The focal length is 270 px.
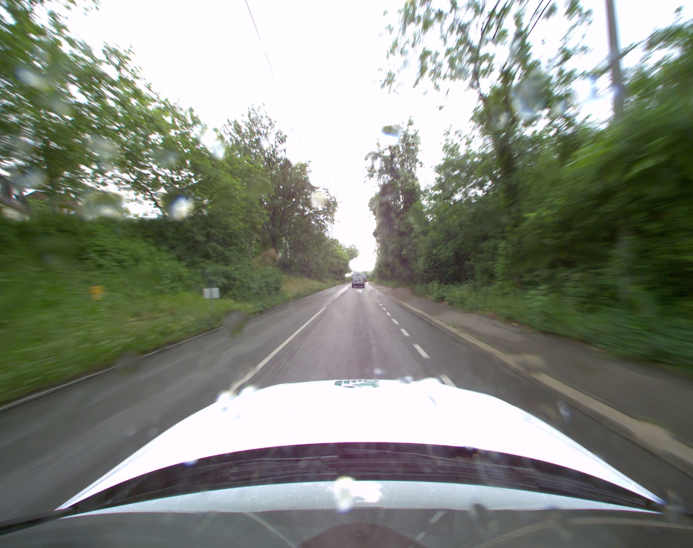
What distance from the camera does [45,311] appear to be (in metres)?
6.78

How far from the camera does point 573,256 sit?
21.2ft

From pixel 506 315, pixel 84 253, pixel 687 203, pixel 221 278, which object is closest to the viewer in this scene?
pixel 687 203

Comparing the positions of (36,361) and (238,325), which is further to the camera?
(238,325)

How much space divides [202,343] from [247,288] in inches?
300

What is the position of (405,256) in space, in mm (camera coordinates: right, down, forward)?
(4659, -1337, 21379)

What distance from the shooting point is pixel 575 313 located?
580cm

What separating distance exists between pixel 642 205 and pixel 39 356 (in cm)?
1059

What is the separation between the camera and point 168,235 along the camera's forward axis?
1472 cm

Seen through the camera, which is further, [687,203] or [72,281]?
[72,281]

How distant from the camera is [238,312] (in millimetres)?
12060

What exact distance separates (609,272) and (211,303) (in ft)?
43.4

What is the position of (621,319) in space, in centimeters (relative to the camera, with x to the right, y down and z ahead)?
(516, 85, 497)

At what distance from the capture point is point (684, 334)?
3.86 m

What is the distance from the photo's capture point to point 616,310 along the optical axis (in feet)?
15.8

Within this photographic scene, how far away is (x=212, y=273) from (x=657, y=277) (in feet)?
52.3

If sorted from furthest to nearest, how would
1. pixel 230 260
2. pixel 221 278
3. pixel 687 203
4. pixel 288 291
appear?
pixel 288 291
pixel 230 260
pixel 221 278
pixel 687 203

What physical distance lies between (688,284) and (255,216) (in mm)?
20156

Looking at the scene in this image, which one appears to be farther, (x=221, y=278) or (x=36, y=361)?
(x=221, y=278)

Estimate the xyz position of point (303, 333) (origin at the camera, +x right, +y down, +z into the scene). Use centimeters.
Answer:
(-121, 166, 781)

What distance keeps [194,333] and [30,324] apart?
352cm

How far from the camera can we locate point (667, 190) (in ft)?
13.7

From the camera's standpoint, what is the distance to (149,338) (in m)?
7.06
